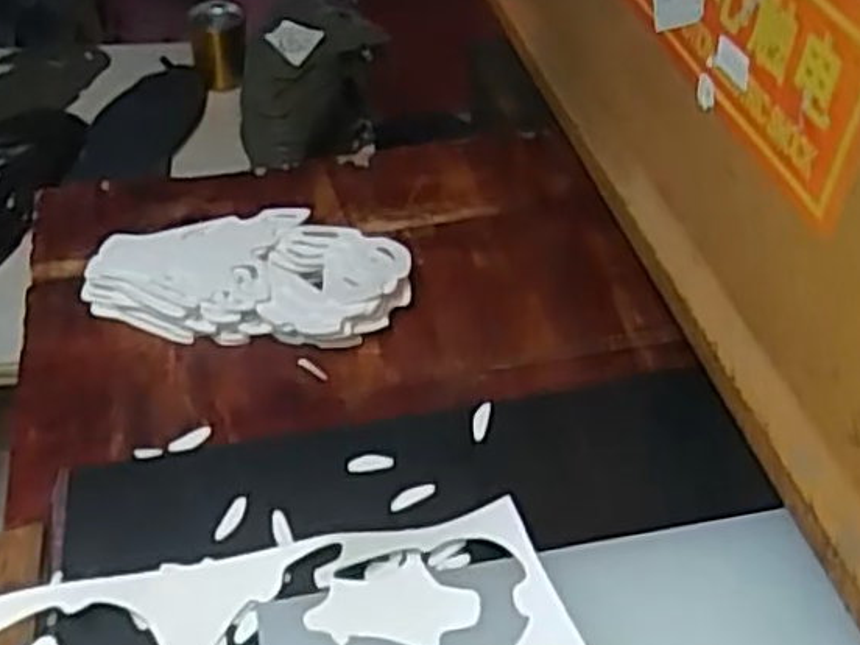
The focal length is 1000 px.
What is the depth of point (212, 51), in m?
1.215
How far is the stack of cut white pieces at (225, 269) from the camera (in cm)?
78.9
